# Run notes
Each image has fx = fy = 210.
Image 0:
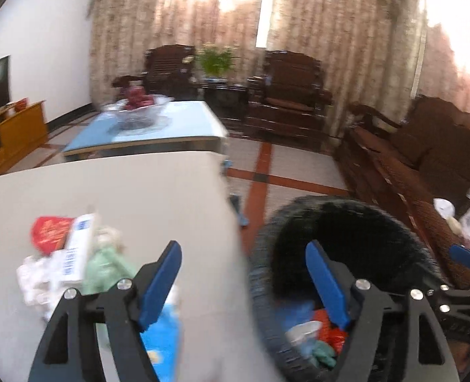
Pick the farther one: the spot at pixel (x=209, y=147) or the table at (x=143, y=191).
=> the spot at pixel (x=209, y=147)
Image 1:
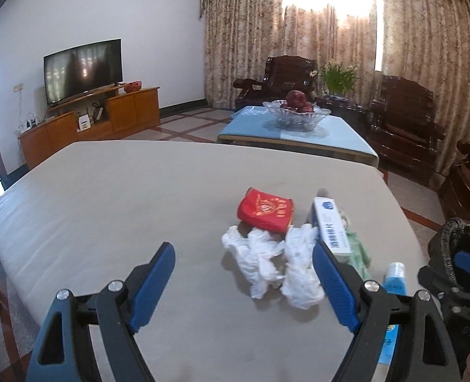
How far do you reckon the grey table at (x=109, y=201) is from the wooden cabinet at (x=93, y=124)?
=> 2620 mm
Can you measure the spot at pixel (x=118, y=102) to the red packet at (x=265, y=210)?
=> 2766 mm
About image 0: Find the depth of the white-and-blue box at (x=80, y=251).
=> 175 mm
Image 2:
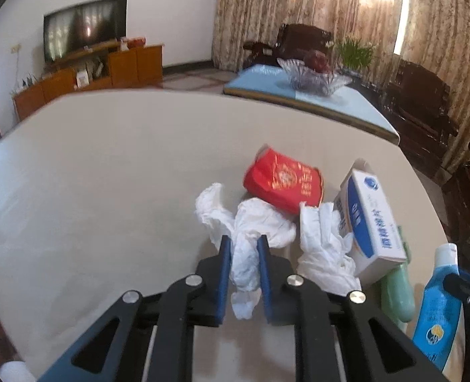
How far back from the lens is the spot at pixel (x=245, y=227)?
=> 137 mm
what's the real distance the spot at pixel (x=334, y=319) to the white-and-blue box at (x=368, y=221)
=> 105 mm
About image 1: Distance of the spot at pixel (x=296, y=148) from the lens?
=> 655 mm
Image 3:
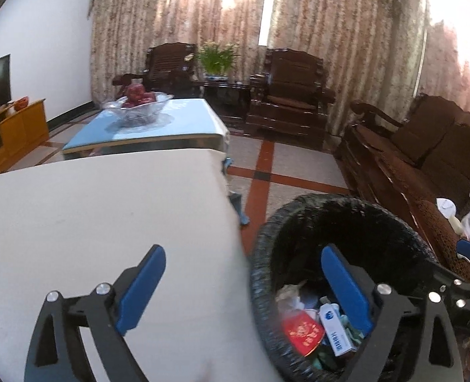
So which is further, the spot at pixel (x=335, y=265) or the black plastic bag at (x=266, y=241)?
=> the black plastic bag at (x=266, y=241)
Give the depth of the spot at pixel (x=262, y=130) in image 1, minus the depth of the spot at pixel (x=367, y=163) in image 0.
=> -395 mm
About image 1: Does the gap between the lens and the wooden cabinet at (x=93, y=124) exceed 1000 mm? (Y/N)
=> Y
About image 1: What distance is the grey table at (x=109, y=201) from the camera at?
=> 375 mm
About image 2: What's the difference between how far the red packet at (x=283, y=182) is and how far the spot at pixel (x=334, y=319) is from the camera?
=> 141 mm
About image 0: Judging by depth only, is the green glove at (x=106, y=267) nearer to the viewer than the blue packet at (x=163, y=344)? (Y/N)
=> N
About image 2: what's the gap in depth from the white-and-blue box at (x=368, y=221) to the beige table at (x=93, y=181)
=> 95 mm
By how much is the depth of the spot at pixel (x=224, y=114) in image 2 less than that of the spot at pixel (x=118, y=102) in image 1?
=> 1820 mm
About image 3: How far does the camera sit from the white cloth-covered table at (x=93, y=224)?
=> 275 mm
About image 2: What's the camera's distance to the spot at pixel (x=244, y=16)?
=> 2481 mm
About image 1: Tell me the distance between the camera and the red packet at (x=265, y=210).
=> 304 mm
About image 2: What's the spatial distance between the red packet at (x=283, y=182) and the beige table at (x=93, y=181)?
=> 245 mm
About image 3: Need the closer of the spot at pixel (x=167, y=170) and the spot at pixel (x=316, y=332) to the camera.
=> the spot at pixel (x=316, y=332)
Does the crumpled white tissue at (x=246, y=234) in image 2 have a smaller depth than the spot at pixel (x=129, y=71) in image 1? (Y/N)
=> Y
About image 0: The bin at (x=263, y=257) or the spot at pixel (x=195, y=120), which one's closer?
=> the bin at (x=263, y=257)
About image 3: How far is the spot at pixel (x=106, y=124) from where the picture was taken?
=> 688 mm
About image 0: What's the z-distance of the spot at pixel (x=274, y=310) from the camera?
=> 175 mm
